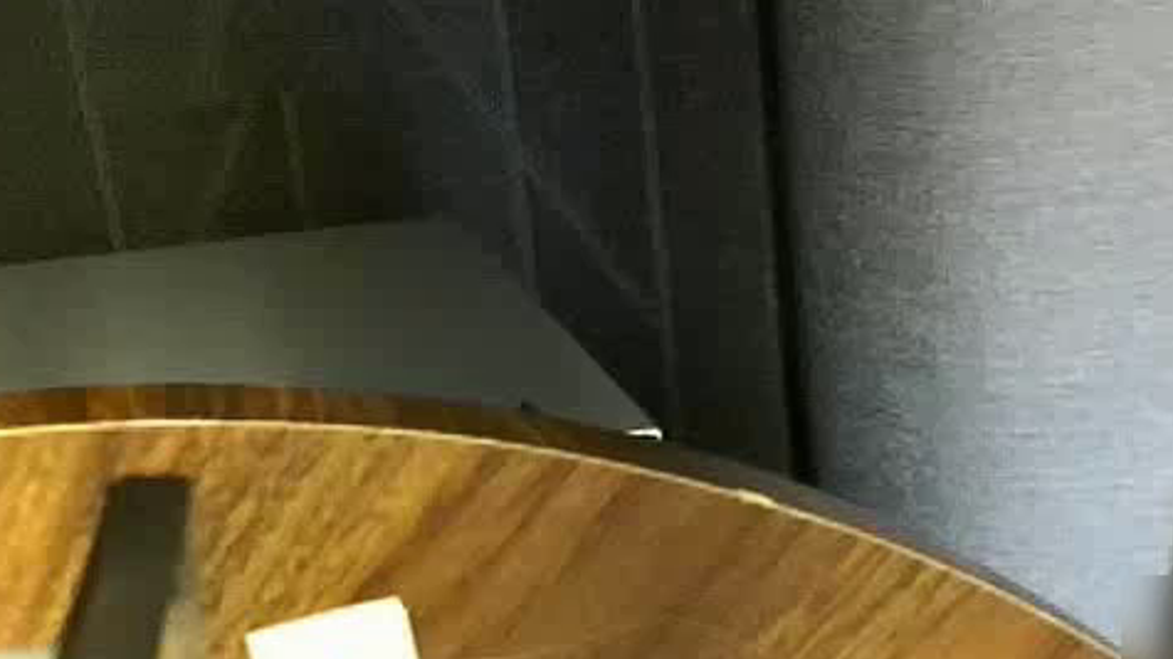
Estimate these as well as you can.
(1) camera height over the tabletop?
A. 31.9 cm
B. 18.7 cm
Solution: A. 31.9 cm
